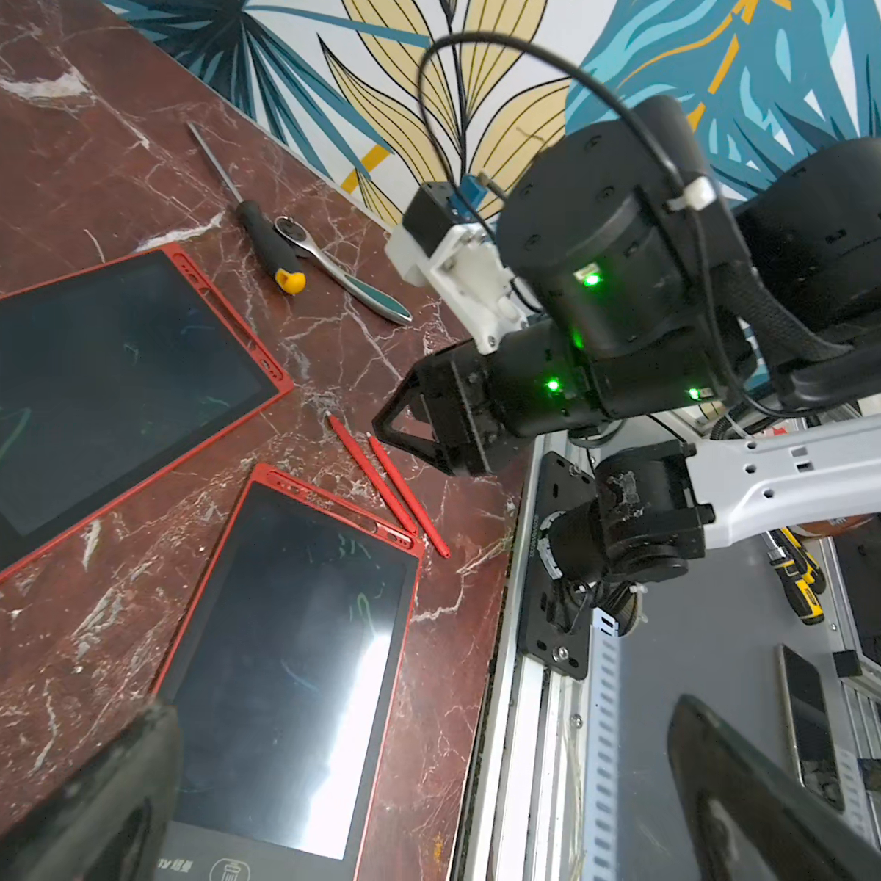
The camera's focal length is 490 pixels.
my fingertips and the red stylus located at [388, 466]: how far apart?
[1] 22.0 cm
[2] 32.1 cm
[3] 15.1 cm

[2]

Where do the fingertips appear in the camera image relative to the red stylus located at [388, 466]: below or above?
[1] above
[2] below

[2]

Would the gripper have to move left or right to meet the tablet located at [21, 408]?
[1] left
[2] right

[1]

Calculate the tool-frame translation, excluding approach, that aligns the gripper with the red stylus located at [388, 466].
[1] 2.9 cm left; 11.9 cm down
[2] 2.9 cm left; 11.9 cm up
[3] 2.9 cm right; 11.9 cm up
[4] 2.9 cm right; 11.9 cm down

[1]

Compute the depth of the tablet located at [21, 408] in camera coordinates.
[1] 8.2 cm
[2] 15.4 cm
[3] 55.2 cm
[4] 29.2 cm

[4]

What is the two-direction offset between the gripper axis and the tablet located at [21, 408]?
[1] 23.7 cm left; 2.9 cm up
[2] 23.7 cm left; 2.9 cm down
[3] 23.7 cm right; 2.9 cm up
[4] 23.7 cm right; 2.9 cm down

[2]

